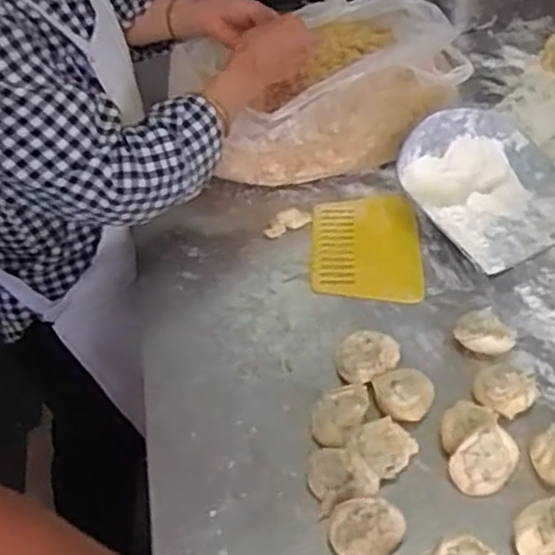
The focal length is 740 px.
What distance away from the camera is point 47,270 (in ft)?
2.93

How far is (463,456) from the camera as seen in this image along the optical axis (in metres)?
0.59

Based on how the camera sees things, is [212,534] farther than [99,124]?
No

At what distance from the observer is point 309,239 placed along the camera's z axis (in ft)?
2.70

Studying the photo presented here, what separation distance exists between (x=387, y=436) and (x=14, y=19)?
48.8 centimetres

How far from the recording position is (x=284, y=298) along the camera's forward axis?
0.77 meters

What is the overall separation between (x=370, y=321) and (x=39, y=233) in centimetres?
37.9

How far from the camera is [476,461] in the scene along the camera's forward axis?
584 mm

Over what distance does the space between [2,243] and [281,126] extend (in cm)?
33.6

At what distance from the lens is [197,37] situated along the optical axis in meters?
0.95

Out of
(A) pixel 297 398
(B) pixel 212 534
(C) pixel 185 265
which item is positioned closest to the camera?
(B) pixel 212 534

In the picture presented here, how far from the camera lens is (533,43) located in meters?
1.14

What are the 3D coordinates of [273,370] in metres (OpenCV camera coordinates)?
(-0.001, 0.087, 0.706)

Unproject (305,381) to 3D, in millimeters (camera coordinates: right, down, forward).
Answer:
(29, 96, 692)

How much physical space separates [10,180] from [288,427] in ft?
1.14

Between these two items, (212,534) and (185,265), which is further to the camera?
(185,265)

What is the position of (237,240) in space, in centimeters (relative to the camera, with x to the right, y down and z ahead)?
(-4.1, -4.2, 82.8)

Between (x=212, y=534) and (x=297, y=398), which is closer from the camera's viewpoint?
(x=212, y=534)

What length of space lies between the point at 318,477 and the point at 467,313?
0.24 meters

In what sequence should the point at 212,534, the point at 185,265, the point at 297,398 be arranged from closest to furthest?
the point at 212,534 < the point at 297,398 < the point at 185,265

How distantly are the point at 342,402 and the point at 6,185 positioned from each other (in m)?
0.38

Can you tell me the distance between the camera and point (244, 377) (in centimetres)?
70.3

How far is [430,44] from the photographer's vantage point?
0.92 metres
